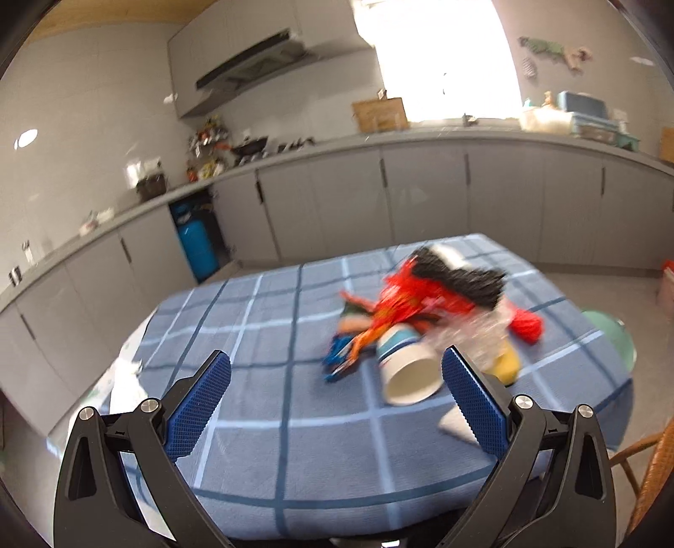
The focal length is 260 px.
Q: distance from camera to the paper cup seen at (407, 371), in inches? Reply in plain English.
A: It's about 10 inches away.
Q: What is the depth value of the blue checked table seen at (270, 422), in inches? Reply in plain English.
A: Looks like 11 inches.
Q: From where this photo was taken, how far away is the surface at (190, 444), in inches? Reply in plain English.
A: It's roughly 3 inches from the lens.
Q: Of the surface at (530, 286) and the surface at (188, 136), which has the smaller depth? Reply in plain English.
A: The surface at (530, 286) is in front.
Q: between the surface at (231, 438) and the surface at (247, 79) which is further from camera
Reply in plain English.
A: the surface at (247, 79)
Q: distance the surface at (400, 129) and the paper cup seen at (407, 371)
In inches, please. Reply in plain English.
A: Somewhere around 65 inches.
Q: Work out how far the surface at (240, 460) is from the camera's viewpoint. In inches, please. Reply in plain English.
A: 9 inches, roughly.
